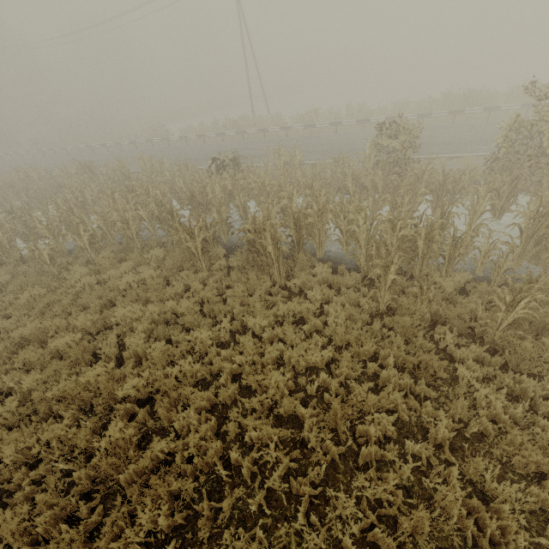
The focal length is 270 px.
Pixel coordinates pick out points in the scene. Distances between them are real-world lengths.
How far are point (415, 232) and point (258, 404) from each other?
19.0ft

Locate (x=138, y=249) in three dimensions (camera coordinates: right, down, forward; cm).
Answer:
(-503, -94, 1016)

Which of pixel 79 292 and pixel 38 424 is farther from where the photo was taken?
pixel 79 292

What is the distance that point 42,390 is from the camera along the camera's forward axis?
5.76 meters

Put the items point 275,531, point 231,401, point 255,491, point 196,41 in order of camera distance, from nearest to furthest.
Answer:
point 275,531
point 255,491
point 231,401
point 196,41

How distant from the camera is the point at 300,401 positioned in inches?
199

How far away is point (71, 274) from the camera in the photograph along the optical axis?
8930mm

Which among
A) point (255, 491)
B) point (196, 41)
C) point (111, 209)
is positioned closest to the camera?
point (255, 491)

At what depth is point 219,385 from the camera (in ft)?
18.1

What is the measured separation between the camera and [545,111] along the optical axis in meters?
7.99

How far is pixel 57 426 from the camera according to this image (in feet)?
15.1

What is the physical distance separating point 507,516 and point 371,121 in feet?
73.3

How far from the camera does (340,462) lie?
13.8 ft

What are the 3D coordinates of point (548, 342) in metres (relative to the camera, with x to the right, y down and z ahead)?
(4.91, 1.22, 4.92)

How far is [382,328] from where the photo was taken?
20.1 feet

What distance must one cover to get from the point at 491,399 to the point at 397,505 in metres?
2.22

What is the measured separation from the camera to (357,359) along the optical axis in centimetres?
511

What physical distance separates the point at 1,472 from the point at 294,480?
473 centimetres

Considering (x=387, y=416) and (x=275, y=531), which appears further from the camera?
(x=387, y=416)

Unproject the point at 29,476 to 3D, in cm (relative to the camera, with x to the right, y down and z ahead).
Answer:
(-412, 340, 462)

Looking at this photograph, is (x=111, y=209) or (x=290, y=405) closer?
(x=290, y=405)
